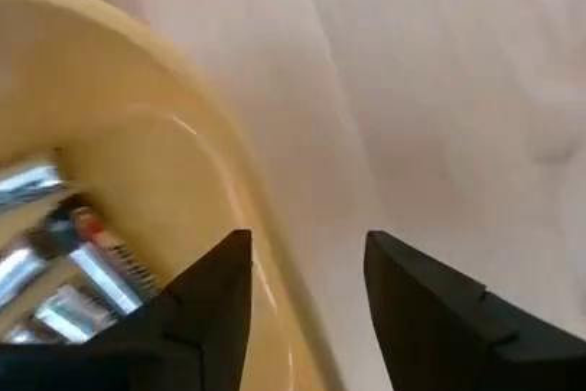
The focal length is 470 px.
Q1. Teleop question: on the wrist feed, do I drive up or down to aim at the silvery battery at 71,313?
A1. Down.

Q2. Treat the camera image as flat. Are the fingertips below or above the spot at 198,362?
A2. Above.

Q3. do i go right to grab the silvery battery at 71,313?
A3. No.

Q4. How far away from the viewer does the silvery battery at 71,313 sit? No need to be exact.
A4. Roughly 13cm.

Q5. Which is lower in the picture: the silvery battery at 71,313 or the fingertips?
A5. The silvery battery at 71,313.

